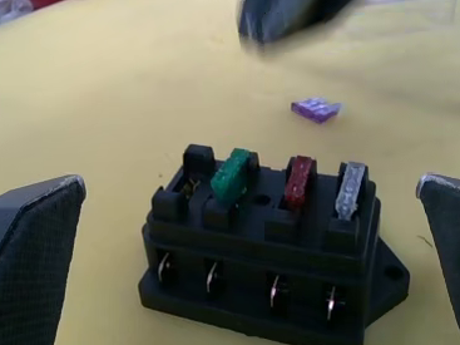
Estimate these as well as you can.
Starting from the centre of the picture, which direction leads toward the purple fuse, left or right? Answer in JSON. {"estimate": "right"}
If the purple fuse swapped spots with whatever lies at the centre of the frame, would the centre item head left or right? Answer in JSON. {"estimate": "right"}
